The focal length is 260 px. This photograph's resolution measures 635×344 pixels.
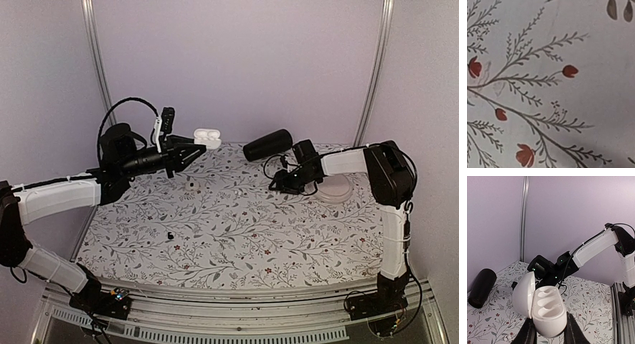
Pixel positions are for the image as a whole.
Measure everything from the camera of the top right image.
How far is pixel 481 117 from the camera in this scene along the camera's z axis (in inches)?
5.51

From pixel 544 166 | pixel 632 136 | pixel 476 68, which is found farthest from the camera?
pixel 476 68

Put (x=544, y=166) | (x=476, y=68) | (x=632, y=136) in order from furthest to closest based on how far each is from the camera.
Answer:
(x=476, y=68) → (x=544, y=166) → (x=632, y=136)

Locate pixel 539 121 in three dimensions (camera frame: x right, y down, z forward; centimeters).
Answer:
(-0.5, 1.7, 12.1)

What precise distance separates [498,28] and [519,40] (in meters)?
0.016

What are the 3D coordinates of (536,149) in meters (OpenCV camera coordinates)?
(-0.007, 0.031, 0.122)

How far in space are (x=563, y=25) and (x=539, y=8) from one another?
0.017 meters

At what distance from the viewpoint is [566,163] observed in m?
0.114

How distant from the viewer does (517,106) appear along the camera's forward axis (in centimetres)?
12.7

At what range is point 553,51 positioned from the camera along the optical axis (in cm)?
11.7

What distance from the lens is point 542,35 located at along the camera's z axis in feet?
0.393

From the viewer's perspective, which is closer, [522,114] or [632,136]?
[632,136]

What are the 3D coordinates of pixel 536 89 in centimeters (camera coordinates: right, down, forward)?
(-0.7, 0.3, 12.2)

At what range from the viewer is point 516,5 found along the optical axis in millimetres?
128

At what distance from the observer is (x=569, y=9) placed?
113mm

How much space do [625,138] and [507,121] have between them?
59 mm

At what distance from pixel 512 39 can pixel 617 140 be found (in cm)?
6.9

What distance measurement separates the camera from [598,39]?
4.19 inches

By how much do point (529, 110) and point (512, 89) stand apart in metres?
0.014

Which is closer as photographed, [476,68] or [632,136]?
[632,136]

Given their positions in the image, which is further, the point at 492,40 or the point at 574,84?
the point at 492,40

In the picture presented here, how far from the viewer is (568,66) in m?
0.113
